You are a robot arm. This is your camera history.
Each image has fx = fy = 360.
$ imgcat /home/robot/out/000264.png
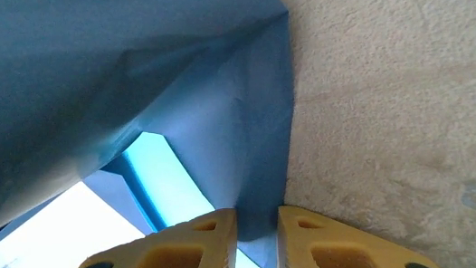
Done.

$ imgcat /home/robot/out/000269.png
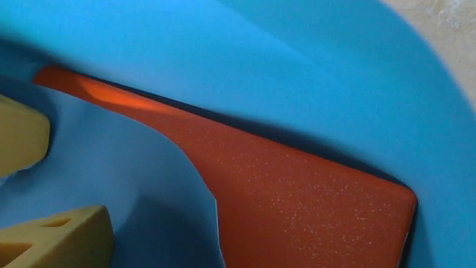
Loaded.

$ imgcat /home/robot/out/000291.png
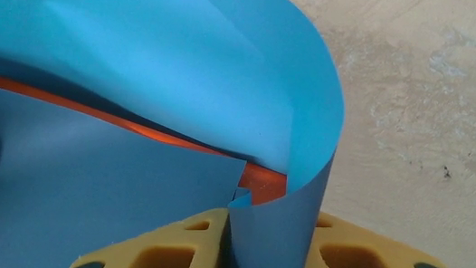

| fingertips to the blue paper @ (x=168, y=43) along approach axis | 1.2 in. |
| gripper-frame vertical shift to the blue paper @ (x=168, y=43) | 1.5 in up. |
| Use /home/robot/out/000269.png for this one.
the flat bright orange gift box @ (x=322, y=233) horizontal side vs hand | Right. |
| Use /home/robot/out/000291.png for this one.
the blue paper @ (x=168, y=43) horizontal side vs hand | Left. |
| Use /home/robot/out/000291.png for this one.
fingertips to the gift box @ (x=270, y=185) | 0.9 in. |
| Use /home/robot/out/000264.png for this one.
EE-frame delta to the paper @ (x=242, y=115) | 0.2 in left / 1.3 in up / 0.0 in forward. |
